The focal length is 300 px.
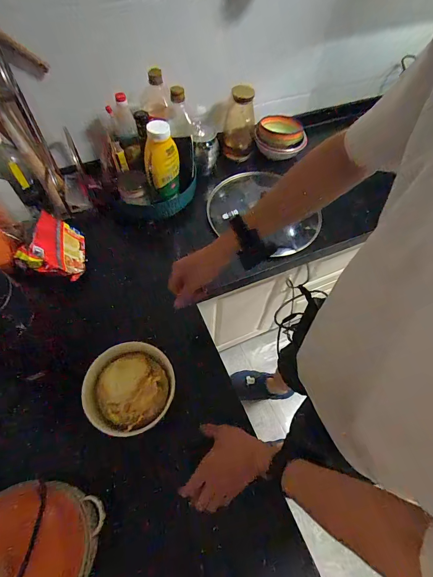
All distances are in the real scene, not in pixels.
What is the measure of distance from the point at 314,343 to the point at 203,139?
756mm

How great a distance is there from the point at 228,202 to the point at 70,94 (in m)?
0.519

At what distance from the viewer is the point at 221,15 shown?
0.755 m

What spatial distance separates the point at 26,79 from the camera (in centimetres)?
70.9

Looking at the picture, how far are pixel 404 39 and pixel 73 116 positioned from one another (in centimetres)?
114.0

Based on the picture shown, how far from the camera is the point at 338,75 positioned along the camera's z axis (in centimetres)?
107.4

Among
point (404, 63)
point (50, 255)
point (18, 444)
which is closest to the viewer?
point (18, 444)

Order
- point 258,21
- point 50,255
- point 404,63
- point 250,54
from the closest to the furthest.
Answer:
point 50,255
point 258,21
point 250,54
point 404,63

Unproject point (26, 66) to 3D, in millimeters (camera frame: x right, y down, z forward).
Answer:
(-425, -497, 674)

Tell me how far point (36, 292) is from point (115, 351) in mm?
322

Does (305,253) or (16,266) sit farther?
(305,253)

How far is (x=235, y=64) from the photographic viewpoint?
3.086 ft

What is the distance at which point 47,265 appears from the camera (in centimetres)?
70.0

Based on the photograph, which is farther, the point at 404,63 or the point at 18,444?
the point at 404,63

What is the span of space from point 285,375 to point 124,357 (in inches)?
18.88

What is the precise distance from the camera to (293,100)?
3.486 feet

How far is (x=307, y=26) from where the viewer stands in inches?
35.15

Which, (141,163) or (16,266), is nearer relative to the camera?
(16,266)

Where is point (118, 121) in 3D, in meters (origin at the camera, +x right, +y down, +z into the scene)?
(-0.305, -0.522, 0.940)

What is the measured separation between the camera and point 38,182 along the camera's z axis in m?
0.808

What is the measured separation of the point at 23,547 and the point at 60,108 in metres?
0.960

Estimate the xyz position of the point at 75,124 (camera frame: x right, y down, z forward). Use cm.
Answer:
(-42.1, -48.8, 89.6)

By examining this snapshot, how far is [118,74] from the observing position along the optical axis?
0.709 m
